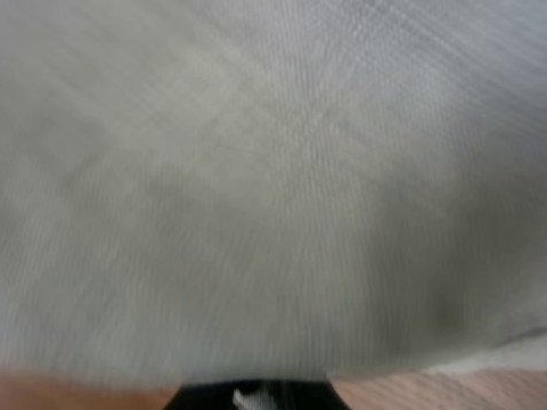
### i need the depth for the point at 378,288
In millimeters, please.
128 mm.

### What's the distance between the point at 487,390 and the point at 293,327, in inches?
2.9 in.

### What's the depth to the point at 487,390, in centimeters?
13.4 cm.

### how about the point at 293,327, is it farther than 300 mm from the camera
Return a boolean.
False

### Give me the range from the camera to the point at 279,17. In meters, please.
0.116 m.

